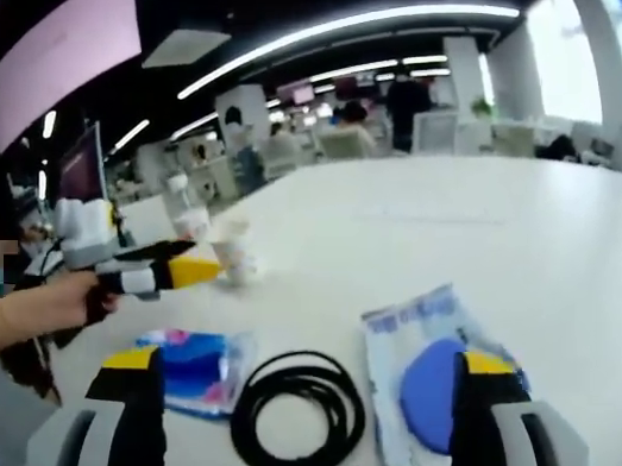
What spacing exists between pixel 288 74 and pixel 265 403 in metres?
6.009

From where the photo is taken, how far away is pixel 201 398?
0.595ft

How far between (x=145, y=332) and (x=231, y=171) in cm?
391.8

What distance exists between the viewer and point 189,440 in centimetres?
14.5

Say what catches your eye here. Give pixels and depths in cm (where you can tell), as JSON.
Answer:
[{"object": "blue disc", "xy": [437, 394], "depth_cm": 14.2}, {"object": "blue-pink packet", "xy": [193, 363], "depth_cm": 20.0}, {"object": "cup", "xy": [234, 256], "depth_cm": 33.5}, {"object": "coiled black cable", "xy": [300, 410]}]

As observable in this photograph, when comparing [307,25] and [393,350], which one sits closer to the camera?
[393,350]

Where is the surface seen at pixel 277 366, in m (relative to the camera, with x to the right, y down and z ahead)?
(-0.032, 0.130, 0.219)

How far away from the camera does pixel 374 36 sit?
3.782 m

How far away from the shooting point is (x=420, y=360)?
17.5 cm

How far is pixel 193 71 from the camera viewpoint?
3624mm

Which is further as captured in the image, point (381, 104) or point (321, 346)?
point (381, 104)

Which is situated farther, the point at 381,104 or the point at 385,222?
the point at 381,104

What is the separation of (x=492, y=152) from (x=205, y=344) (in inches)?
170.61

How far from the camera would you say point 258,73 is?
15.843 feet

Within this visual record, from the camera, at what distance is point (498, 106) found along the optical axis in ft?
11.866

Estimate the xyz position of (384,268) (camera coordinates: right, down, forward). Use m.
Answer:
(0.100, 0.047, 0.330)

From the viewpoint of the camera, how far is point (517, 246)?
0.935 feet

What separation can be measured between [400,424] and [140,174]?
5.984 metres
